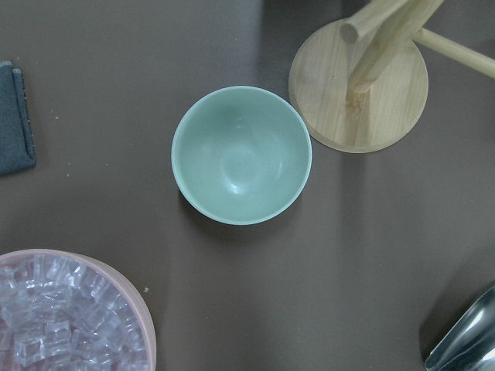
<question>Any idea how wide the pale green bowl at (242,154) is? Roughly is fine.</question>
<answer>About 0.13 metres, judging by the image.</answer>
<question>Judging from the image, how far is the pale green bowl at (242,154) from the wooden stand at (360,86)? Roughly is fine.</question>
<answer>Straight line: 0.14 metres.</answer>
